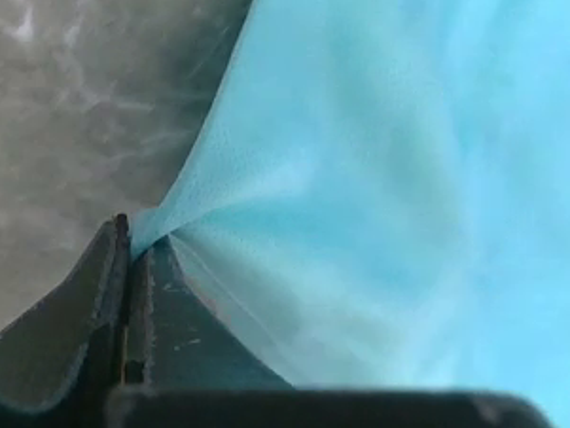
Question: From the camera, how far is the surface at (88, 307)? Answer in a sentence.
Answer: The range from the camera to the surface at (88, 307) is 97 mm.

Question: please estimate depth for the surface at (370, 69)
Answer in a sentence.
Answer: The camera depth at the surface at (370, 69) is 211 mm.

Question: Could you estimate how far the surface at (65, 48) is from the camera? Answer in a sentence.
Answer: Along the camera's viewing axis, the surface at (65, 48) is 182 mm out.

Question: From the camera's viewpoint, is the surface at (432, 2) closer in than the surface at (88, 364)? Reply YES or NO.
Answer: NO.

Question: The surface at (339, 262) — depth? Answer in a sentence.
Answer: From the viewpoint of this photo, the surface at (339, 262) is 242 mm away.

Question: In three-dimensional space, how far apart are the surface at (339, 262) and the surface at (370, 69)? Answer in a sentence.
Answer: Taking depth into account, the surface at (339, 262) and the surface at (370, 69) are 64 mm apart.

